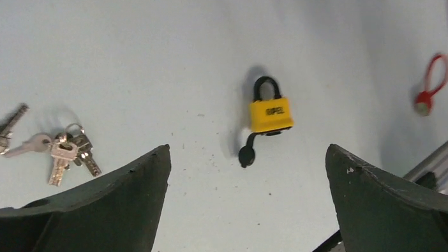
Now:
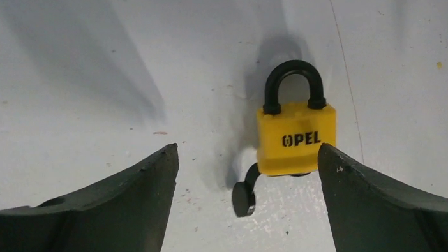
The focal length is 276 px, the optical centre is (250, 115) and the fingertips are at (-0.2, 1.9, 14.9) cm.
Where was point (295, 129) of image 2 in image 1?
[271, 106]
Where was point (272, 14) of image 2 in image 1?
[252, 56]
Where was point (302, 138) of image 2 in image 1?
[275, 110]
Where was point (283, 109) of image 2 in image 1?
[263, 99]
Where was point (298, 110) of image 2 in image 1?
[270, 98]
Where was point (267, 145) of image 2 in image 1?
[258, 115]
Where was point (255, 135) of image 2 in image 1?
[248, 118]
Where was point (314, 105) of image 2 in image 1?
[277, 97]
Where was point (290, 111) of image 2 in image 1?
[266, 99]
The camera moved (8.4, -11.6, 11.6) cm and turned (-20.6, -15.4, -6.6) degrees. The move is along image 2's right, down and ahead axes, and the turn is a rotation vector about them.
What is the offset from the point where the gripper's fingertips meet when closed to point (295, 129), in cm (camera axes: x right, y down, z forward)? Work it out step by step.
In image 1: (271, 106)
Lens distortion: small
Without the rotation = (271, 106) rotated by (20.6, 15.4, 6.6) degrees = (362, 4)
Disparity in y = 4 - 129 = -125 px
Pixels from centre = 4 - 115 = -111 px
Depth = (focal length * move down - pixels from centre * move ahead) / disparity = (276 * (-11.6) - (-111) * 11.6) / (-125) = (-3201.6 - (-1287.6)) / (-125) = -1914 / (-125) = 15.3 cm
Right of the camera = (x - centre x) * depth / focal length = (295 - 250) * 15.3 / 276 = 2.5 cm
Down from the camera = (y - centre y) * depth / focal length = (129 - 115) * 15.3 / 276 = 0.8 cm
From the fingertips = (right, down, depth) - fingertips = (2.5, 0.8, 15.3) - (-0.2, 1.9, 14.9) = (2.7, -1.1, 0.4) cm
Between the fingers? maybe
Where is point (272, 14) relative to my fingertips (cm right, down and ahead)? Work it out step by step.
In image 1: (252, 56)
Lens distortion: small
Without the rotation = (252, 56) rotated by (20.6, 15.4, 6.6) degrees = (351, -63)
Disparity in x = 351 - 272 = 79 px
Pixels from centre = 351 - 250 = 101 px
Depth = (focal length * move right - pixels from centre * move ahead) / disparity = (276 * 8.4 - 101 * 11.6) / 79 = (2318.4 - 1171.6) / 79 = 1146.8 / 79 = 14.5 cm
Right of the camera = (x - centre x) * depth / focal length = (272 - 250) * 14.5 / 276 = 1.2 cm
Down from the camera = (y - centre y) * depth / focal length = (14 - 115) * 14.5 / 276 = -5.3 cm
From the fingertips = (right, down, depth) - fingertips = (1.2, -5.3, 14.5) - (-0.2, 1.9, 14.9) = (1.4, -7.2, -0.4) cm
Between the fingers? no
